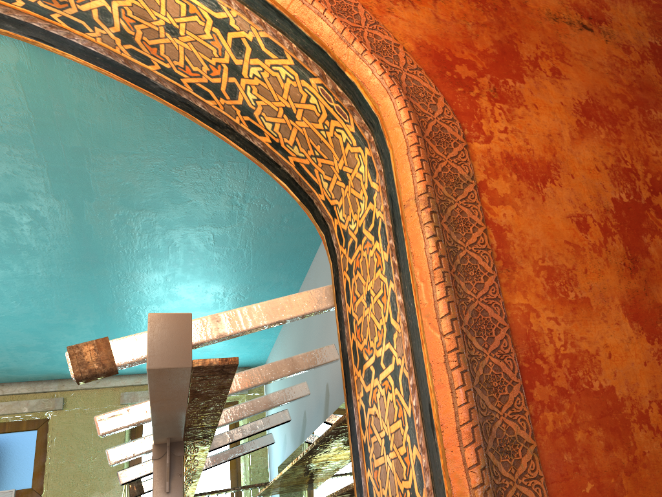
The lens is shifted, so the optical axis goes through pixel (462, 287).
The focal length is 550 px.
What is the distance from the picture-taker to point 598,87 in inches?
126

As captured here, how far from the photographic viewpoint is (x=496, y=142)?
2.61m

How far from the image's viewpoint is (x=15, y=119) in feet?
11.8

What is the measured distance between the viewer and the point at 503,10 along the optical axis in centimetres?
309

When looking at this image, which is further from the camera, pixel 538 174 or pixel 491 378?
pixel 538 174

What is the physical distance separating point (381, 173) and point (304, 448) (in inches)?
183

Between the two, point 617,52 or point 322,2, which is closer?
point 322,2

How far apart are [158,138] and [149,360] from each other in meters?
2.35

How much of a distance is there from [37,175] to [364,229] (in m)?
3.12

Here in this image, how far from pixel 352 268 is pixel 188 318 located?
0.79 metres

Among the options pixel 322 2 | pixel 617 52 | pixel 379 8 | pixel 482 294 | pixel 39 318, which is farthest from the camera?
pixel 39 318

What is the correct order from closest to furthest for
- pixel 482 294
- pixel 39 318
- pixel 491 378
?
pixel 491 378, pixel 482 294, pixel 39 318

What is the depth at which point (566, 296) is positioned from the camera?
2392 mm

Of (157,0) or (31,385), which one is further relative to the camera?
(31,385)

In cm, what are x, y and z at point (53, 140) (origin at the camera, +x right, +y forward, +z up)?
(-287, 384, 103)

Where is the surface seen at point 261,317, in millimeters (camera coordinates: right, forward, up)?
(-1113, 3038, -162)

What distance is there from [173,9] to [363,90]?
3.61ft

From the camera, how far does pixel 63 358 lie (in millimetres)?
7344

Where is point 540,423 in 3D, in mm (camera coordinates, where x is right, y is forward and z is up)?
(295, 2063, -507)

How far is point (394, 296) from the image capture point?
7.59 ft

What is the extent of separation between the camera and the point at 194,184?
4.58m

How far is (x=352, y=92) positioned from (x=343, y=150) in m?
0.33

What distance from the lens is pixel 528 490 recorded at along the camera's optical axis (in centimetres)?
191
